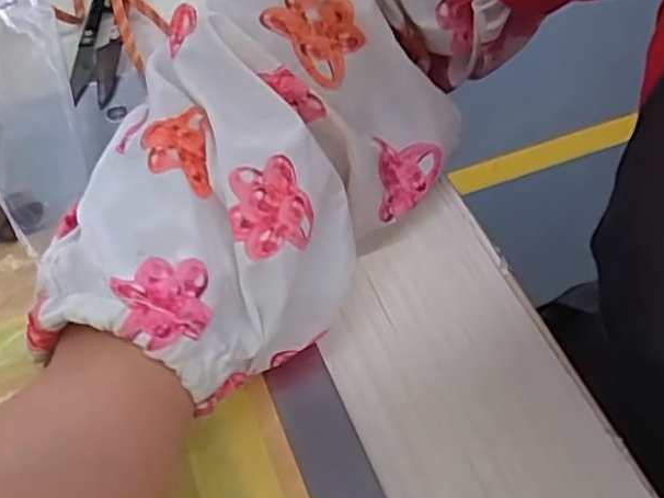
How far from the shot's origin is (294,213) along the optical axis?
0.194m

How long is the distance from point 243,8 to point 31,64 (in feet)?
0.374

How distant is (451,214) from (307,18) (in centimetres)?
9.5

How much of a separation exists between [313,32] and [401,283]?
0.312 feet

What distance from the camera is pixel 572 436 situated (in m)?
0.228

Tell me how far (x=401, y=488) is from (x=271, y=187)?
0.103 meters

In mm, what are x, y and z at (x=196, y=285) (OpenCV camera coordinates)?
(-37, 10, 178)

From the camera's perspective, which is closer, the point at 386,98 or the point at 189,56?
the point at 189,56

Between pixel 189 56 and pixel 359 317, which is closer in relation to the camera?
pixel 189 56

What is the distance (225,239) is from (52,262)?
51mm

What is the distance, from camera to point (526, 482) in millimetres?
219

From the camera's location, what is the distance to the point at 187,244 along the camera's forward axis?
0.614 feet

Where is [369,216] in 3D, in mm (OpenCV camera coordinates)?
(12, -11, 246)

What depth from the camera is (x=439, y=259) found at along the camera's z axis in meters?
0.266

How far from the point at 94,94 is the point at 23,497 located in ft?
0.684

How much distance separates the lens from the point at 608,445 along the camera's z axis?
0.226 m

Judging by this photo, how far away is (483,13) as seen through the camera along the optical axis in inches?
9.50

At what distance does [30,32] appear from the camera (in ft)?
0.936

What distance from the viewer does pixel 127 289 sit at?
0.569 ft

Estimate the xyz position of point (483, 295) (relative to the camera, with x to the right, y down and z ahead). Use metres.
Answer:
(0.054, 0.017, 0.256)
